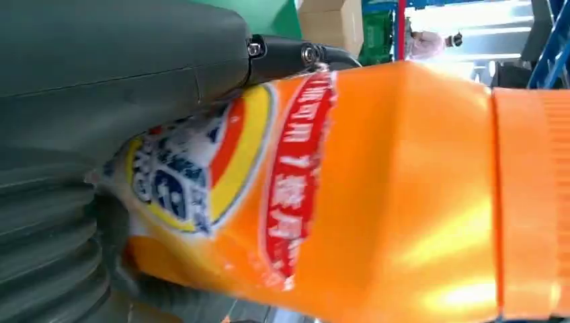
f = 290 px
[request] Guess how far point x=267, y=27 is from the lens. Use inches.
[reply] 24 inches
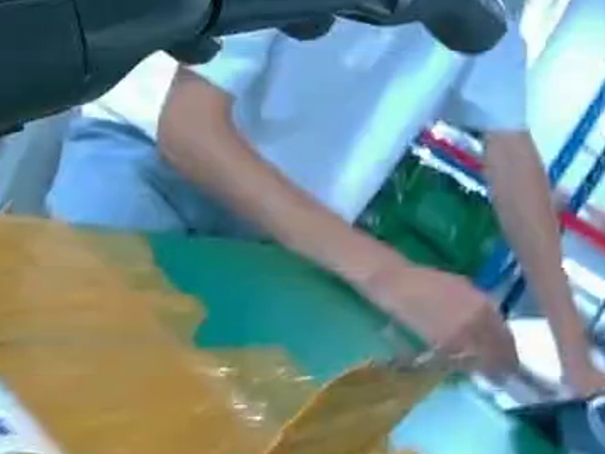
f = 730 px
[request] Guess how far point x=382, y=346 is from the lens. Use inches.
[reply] 26 inches
